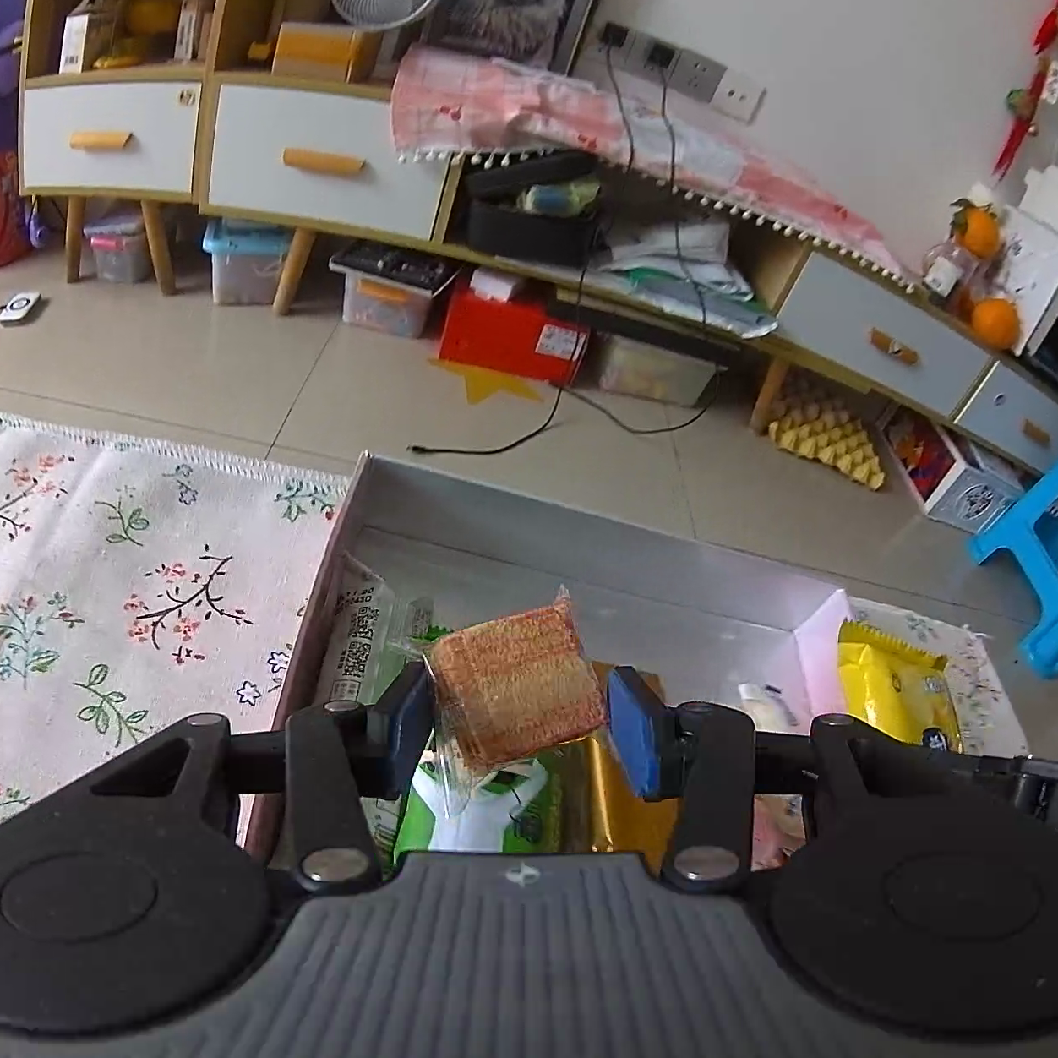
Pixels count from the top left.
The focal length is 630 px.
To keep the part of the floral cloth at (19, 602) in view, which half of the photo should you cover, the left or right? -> Right
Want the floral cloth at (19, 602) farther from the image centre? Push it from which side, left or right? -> Right
